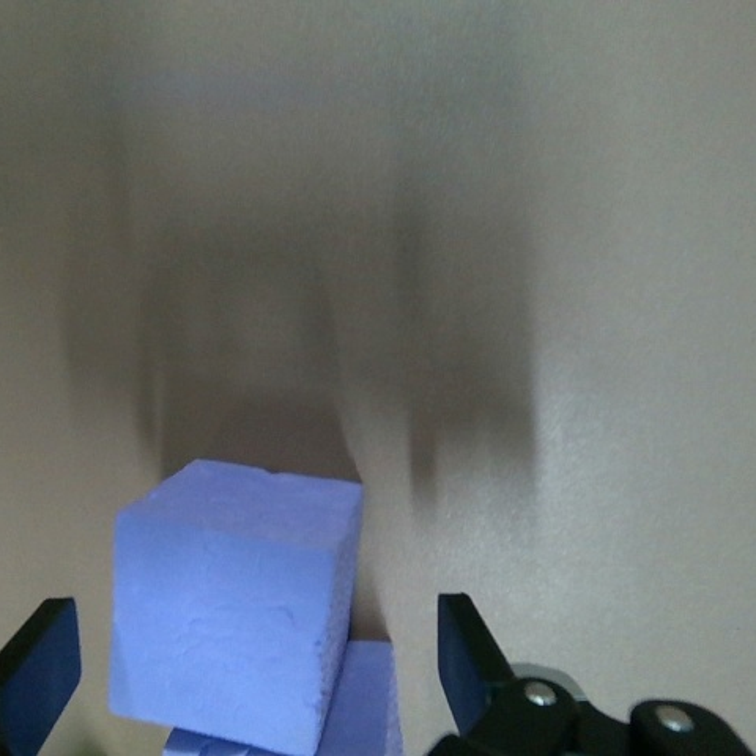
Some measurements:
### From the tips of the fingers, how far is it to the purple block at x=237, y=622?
16 millimeters

